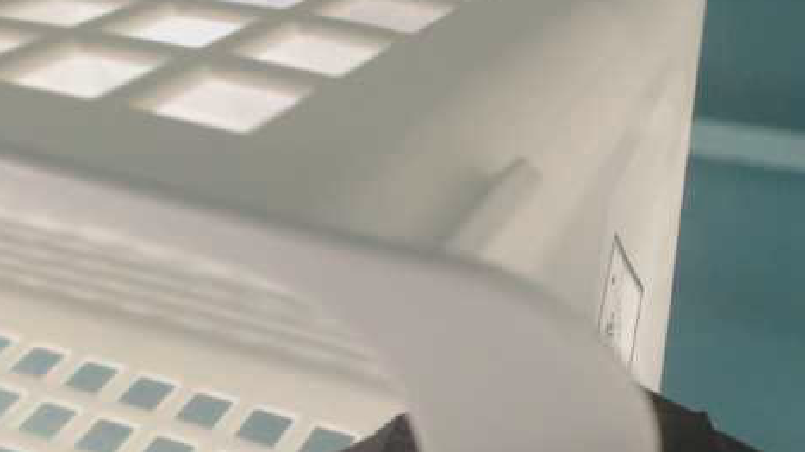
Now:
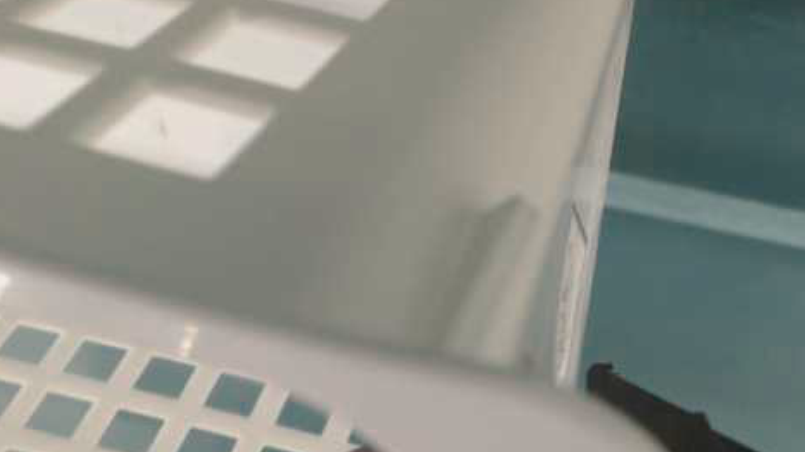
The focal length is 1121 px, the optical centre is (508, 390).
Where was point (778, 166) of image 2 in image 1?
out of view
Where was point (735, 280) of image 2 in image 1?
out of view
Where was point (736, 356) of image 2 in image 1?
out of view
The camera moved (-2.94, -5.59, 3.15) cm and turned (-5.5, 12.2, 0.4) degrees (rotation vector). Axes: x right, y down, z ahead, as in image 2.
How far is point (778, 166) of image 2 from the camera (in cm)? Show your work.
Same point in image 1: out of view, so can't triangulate
Depth ~ 32.3 cm
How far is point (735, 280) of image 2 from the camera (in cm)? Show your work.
Same point in image 1: out of view, so can't triangulate
Depth ~ 35.5 cm
